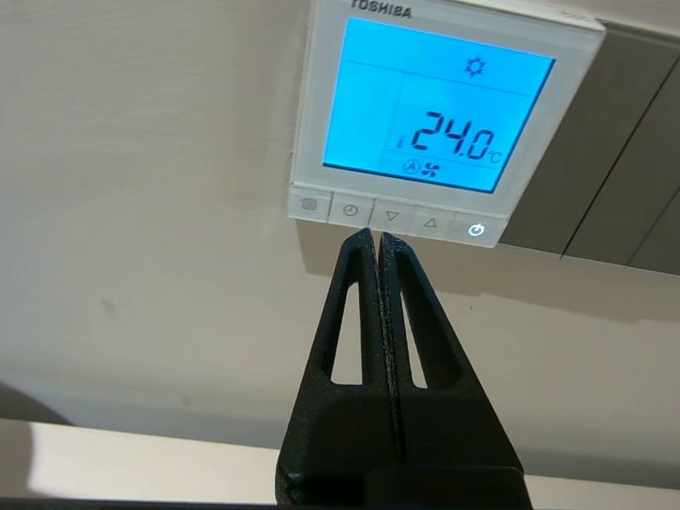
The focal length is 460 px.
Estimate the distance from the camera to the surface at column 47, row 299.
9.6 in
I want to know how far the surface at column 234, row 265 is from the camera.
8.8 in
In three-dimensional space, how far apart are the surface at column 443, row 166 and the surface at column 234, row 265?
4.4 in
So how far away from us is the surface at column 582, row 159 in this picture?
6.5 in
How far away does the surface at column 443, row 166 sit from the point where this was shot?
6.5 in
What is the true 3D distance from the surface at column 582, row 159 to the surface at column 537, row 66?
1.7 in
